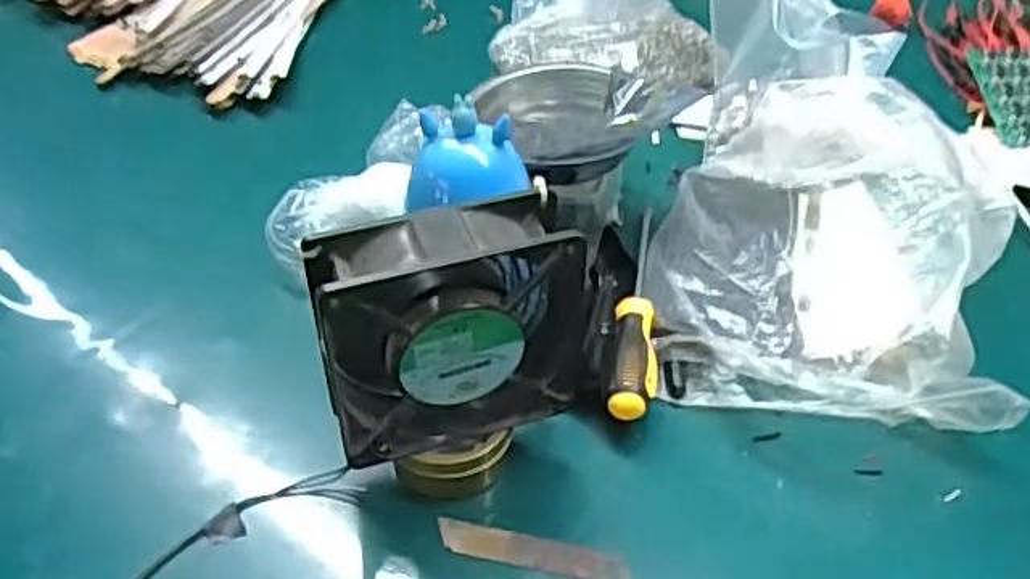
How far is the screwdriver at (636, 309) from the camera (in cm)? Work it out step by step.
Edges: (646, 210), (630, 422)
True size across the line of sight ≈ 13.1 cm
Size in pixels = √((646 − 630)² + (422 − 210)²) = 213 px
Focal length ≈ 900 px
Depth = focal length × true size / size in pixels = 900 × 13.1 / 213 = 55.4 cm
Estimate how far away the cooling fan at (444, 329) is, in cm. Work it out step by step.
Edges: (321, 356), (589, 292)
True size across the line of sight ≈ 13.2 cm
Size in pixels = √((589 − 321)² + (356 − 292)²) = 276 px
Depth = focal length × true size / size in pixels = 900 × 13.2 / 276 = 43.0 cm
